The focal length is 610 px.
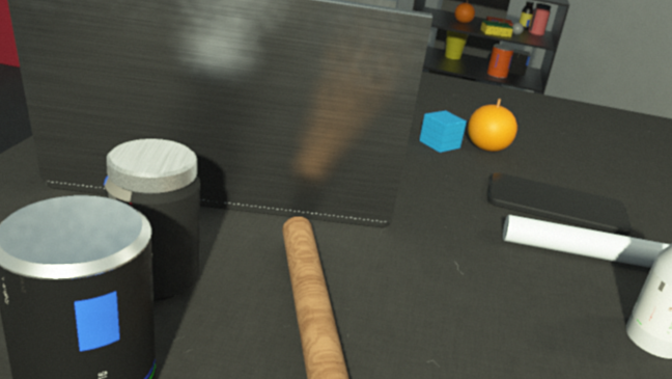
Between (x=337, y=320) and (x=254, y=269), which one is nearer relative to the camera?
(x=337, y=320)

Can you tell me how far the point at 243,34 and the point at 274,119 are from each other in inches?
2.90

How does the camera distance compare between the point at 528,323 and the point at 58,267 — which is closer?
the point at 58,267

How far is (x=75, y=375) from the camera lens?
1.046 feet

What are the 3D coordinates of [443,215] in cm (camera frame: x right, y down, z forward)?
(10.8, 2.6, 60.4)

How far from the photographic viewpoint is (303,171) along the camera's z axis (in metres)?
0.538

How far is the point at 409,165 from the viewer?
2.294 feet

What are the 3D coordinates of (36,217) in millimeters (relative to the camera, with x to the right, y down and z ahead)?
(-152, 14, 324)

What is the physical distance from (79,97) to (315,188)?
0.206 meters

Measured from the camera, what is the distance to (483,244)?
1.848 ft

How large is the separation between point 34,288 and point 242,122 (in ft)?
0.829

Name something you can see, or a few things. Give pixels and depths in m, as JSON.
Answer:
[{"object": "can", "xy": [76, 309], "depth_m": 0.300}, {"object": "laptop", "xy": [218, 84], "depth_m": 0.498}, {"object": "cube", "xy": [442, 131], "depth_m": 0.733}]

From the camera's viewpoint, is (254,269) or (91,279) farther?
(254,269)

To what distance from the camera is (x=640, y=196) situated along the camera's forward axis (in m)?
0.700

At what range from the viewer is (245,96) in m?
0.502

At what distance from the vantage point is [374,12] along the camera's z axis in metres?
0.459

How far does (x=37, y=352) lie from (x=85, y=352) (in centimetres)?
2.2

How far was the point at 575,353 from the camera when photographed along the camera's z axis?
0.440 meters
